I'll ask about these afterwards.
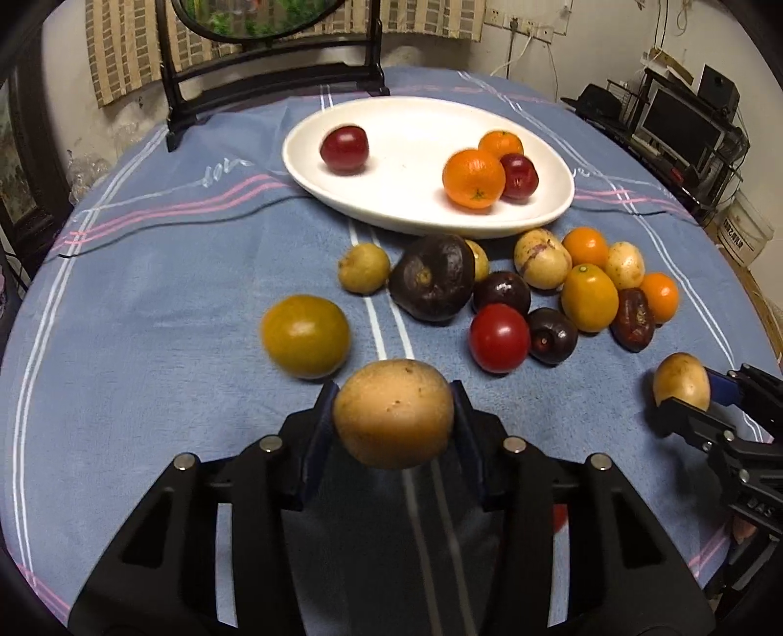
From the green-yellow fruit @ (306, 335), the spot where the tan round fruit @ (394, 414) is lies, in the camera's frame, 3.5 centimeters right, 2.3 centimeters down and 2.6 centimeters back.
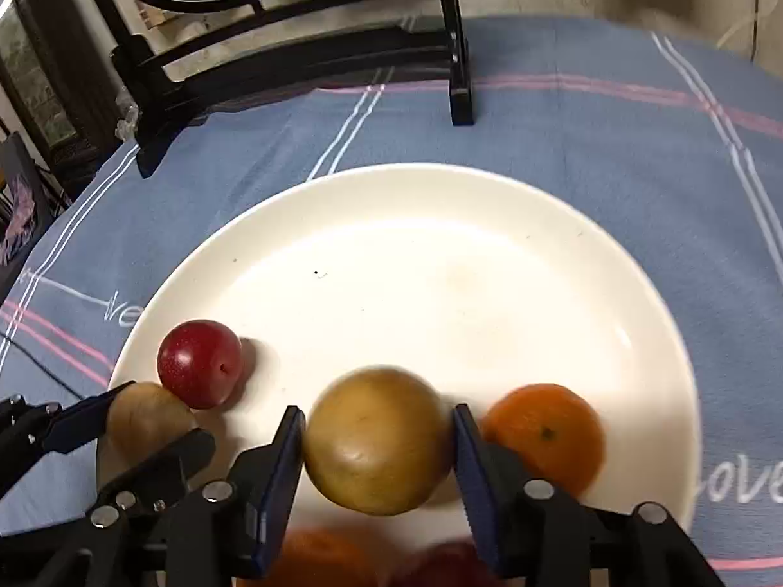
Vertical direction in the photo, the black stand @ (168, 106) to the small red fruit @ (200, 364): down.
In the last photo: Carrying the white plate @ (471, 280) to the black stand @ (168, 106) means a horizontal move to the left in the frame.
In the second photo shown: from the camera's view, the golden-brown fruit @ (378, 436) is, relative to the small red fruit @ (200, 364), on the right.
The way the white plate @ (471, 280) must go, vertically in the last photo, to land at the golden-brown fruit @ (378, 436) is down.
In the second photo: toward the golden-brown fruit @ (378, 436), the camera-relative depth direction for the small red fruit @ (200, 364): closer
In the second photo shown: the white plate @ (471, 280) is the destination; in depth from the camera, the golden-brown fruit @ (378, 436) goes farther
